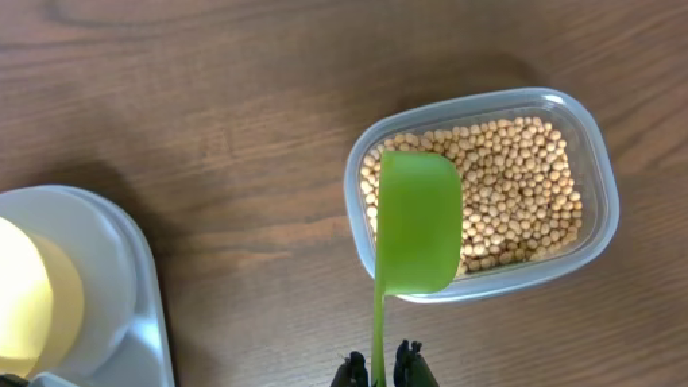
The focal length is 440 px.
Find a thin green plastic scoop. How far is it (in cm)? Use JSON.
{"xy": [420, 180], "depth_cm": 11.2}
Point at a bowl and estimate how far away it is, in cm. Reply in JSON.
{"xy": [545, 103], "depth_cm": 27.2}
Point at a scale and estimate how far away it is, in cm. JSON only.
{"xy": [120, 352], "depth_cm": 30.2}
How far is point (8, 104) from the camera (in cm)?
34.6
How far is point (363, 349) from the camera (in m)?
0.323
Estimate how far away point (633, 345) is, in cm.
32.2
